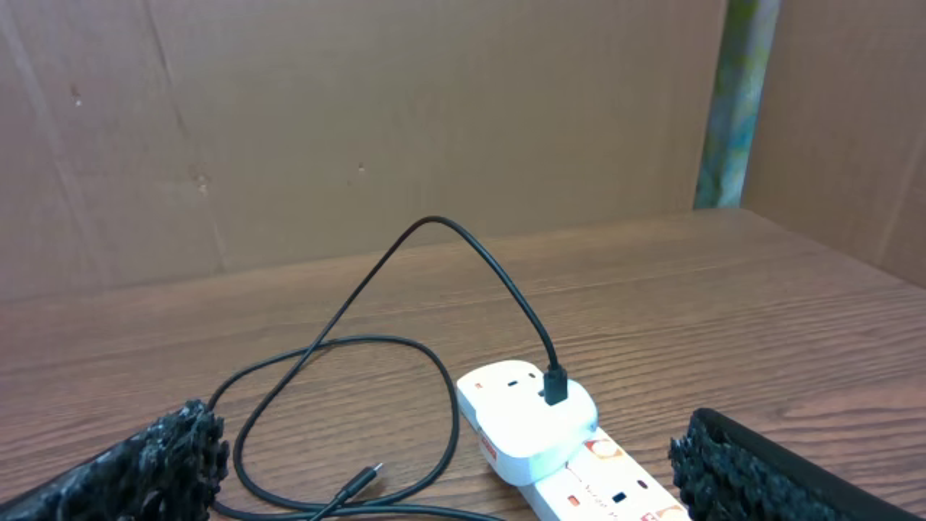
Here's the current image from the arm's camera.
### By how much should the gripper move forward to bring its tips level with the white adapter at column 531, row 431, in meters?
0.129 meters along the approach axis.

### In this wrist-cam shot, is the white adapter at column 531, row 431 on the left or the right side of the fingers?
Should be right.

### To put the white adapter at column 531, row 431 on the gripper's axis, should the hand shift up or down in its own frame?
Shift down.

